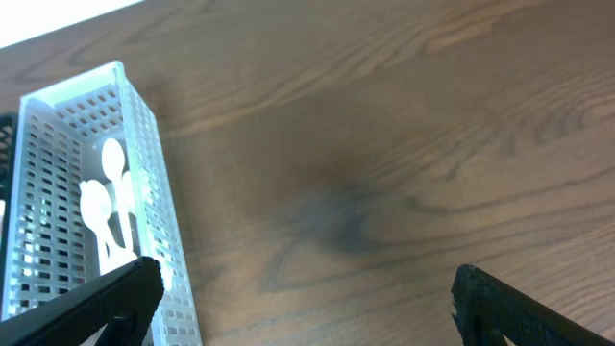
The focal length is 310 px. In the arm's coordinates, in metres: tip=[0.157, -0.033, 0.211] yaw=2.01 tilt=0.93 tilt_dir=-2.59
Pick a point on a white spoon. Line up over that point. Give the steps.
White spoon: pixel (113, 159)
Where the gripper would land: (343, 322)
Gap right in the picture ≈ -0.283 m
Gap up in the picture ≈ 0.189 m
Picture right, in the arm's axes = (cos(yaw), sin(yaw)) = (cos(2.01), sin(2.01)) = (-0.425, 0.905)
Picture up, in the arm's axes = (-sin(yaw), cos(yaw)) = (-0.905, -0.425)
Move = gap right × picture right + gap up × picture up = -0.283 × (-0.425, 0.905) + 0.189 × (-0.905, -0.425) = (-0.051, -0.336) m
New position = tip + move = (0.157, -0.033) + (-0.051, -0.336) = (0.106, -0.369) m
Length of the move = √((-0.051)² + (-0.336)²) = 0.340 m
Lined up before the move (within 0.02 m)? 0.340 ≥ 0.02, so no
